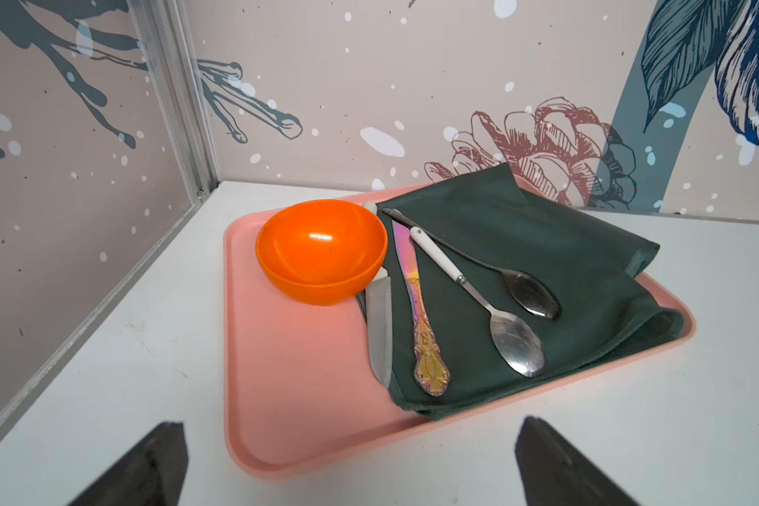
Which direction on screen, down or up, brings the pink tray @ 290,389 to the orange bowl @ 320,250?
up
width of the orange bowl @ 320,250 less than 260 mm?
yep
